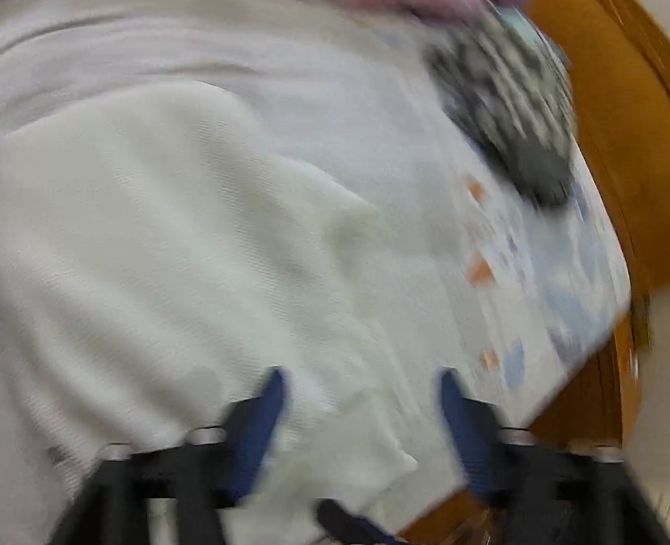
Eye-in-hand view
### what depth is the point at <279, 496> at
Roughly 20.9 cm from the viewpoint.

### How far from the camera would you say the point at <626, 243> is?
I'd say 83.8 cm.

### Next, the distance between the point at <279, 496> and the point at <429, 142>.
Estimated: 43.5 cm.

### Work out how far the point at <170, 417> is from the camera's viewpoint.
About 17.8 cm from the camera.

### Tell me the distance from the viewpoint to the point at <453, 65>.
Estimated at 50.4 cm.

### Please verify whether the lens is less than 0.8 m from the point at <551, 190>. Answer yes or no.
Yes.

